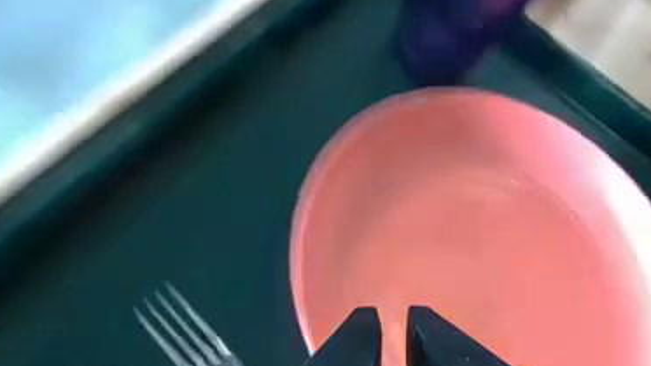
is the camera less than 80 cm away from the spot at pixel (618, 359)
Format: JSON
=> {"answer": true}
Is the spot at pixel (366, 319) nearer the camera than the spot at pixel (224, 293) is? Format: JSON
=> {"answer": true}
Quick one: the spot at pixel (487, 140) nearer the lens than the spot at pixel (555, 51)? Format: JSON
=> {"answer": true}
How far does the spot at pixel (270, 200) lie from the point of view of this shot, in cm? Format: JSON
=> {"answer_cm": 33.6}
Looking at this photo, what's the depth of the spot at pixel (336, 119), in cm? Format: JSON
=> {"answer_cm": 37.7}
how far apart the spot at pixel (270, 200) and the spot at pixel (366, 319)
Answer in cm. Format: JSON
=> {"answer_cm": 24.3}
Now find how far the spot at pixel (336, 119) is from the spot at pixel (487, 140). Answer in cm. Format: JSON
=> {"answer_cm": 10.0}
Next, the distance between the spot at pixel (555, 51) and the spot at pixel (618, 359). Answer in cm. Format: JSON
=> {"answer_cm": 23.1}
